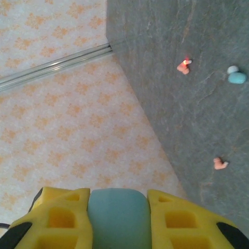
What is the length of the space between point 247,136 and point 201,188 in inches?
10.31

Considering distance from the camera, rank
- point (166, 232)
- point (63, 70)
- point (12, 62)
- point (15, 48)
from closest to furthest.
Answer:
point (166, 232)
point (15, 48)
point (12, 62)
point (63, 70)

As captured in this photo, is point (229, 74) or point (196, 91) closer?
point (229, 74)

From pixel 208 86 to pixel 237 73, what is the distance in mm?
74

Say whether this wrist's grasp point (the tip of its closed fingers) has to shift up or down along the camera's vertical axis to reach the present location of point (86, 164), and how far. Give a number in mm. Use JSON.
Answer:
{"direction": "down", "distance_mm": 106}

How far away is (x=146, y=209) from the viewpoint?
72 mm

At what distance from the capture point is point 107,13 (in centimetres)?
64.5

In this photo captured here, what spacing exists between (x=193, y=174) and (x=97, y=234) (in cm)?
50.5

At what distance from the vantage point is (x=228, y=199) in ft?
1.359

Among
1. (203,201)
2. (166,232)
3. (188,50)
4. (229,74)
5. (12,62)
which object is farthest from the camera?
(12,62)

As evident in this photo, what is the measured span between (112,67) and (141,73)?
0.285 meters

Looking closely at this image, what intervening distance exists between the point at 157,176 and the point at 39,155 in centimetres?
42.4

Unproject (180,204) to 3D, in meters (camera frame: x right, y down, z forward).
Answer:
(0.021, 0.029, 0.075)

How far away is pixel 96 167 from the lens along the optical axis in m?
0.718

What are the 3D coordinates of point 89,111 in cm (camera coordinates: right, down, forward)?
(-13.1, -5.0, 77.0)

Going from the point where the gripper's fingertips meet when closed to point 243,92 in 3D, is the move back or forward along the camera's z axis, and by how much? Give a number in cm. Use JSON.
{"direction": "forward", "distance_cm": 18.1}

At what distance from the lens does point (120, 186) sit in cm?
70.9

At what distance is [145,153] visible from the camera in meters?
0.749

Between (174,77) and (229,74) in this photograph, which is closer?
(229,74)

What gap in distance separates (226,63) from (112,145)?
1.723 ft

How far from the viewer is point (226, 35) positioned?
0.261 meters

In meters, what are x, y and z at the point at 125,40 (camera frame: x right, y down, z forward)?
(0.002, -0.248, 0.596)

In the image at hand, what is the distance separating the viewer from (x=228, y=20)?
9.87 inches

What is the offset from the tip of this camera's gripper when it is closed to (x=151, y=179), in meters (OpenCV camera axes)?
(0.096, 0.161, 0.633)

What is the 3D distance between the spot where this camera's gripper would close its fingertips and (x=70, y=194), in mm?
25

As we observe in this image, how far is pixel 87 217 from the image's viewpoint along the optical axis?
2.69 inches

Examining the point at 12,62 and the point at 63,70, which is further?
the point at 63,70
